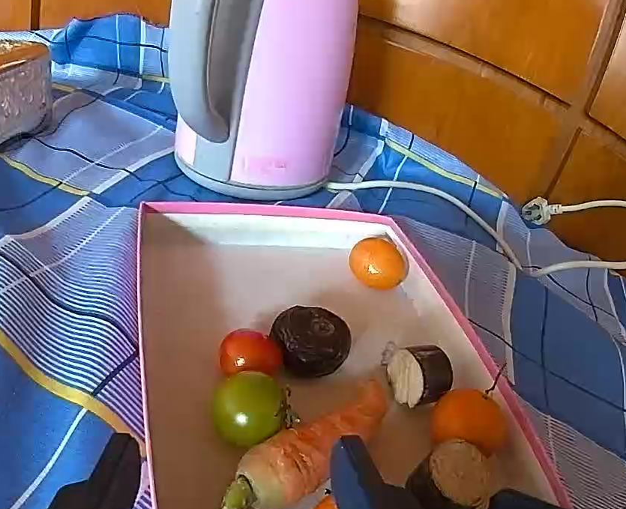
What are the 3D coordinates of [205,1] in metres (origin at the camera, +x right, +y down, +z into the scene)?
(-0.056, -0.153, 0.239)

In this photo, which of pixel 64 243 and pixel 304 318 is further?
pixel 64 243

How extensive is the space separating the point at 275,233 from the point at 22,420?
20.4cm

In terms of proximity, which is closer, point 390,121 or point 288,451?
point 288,451

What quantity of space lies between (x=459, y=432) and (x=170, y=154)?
0.338 metres

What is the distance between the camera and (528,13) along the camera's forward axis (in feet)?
1.396

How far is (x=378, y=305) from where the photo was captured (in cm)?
30.1

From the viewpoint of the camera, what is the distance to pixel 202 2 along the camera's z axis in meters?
0.239

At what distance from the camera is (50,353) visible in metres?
0.199

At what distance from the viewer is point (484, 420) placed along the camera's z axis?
0.202 metres

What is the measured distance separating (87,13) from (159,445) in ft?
2.081

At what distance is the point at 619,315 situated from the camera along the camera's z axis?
0.442 m

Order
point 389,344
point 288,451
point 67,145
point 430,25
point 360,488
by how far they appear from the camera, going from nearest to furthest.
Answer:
point 360,488 < point 288,451 < point 389,344 < point 67,145 < point 430,25

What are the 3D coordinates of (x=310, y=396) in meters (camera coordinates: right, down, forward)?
(0.000, 0.071, 0.223)

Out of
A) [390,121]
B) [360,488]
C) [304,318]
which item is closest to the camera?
[360,488]

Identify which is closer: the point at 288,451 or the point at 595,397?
the point at 288,451

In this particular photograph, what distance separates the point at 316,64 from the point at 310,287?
0.168 m

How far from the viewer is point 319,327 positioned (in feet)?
0.773

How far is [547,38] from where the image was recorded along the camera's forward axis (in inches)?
17.07

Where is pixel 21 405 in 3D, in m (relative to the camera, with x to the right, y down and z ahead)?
(-0.129, 0.065, 0.167)

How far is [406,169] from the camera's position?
527 mm

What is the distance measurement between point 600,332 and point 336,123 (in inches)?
12.11

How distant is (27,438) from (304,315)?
0.489 ft
